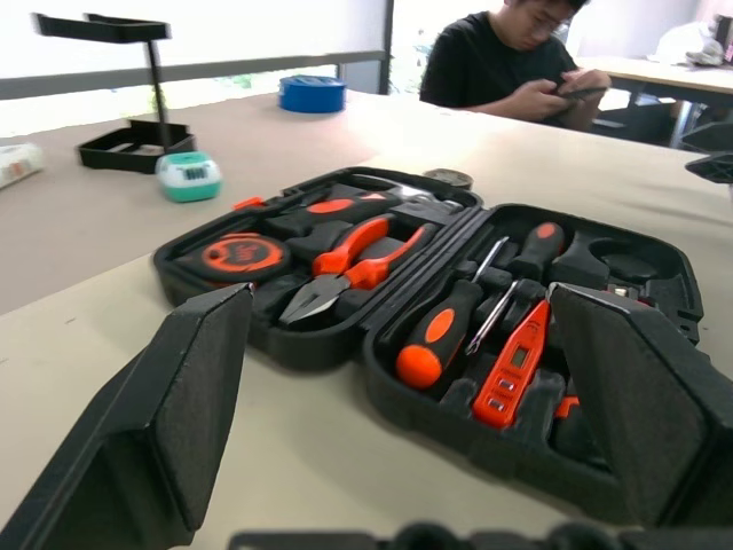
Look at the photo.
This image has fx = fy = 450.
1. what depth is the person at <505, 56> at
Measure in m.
1.175 m.
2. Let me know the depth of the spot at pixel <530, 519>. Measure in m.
0.167 m.
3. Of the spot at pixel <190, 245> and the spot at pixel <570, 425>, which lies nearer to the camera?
The spot at pixel <570, 425>.
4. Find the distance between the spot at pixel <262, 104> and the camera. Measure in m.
0.774 m.
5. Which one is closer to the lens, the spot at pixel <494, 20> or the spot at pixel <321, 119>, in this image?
The spot at pixel <321, 119>.
